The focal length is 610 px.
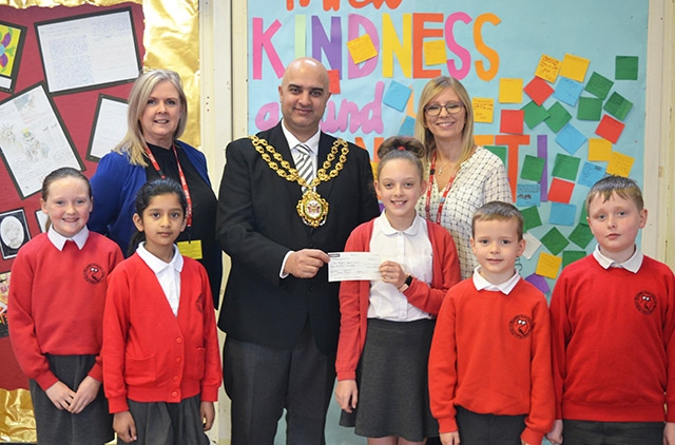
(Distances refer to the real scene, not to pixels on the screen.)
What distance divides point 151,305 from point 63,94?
5.95 feet

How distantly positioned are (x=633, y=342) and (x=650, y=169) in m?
1.58

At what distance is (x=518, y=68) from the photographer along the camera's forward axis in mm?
3232

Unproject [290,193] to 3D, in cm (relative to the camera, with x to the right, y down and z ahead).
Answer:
(-18, -11, 231)

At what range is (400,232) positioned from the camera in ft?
7.32

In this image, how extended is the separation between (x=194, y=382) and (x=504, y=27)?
7.79ft

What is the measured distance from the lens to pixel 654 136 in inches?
128

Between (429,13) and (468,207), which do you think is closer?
(468,207)

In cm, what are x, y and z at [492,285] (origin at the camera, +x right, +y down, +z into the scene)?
(53, 21, 207)

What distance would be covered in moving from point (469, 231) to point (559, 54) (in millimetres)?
1421

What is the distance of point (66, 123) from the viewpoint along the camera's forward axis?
338cm

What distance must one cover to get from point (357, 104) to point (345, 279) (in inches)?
55.5

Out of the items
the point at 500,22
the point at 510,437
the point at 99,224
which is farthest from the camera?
the point at 500,22

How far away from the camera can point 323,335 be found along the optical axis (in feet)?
7.54

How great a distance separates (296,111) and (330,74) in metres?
1.01

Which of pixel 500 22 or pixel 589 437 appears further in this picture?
pixel 500 22

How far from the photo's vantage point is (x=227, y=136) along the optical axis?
10.9 ft

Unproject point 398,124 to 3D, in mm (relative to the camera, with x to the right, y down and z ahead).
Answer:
(328, -528, 3281)

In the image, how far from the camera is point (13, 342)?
218 centimetres

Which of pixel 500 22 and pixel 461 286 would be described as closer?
pixel 461 286

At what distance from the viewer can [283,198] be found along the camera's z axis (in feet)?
7.56

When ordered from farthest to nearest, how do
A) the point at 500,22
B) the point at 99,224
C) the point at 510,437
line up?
the point at 500,22 → the point at 99,224 → the point at 510,437

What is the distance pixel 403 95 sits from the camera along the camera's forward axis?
3.26 meters
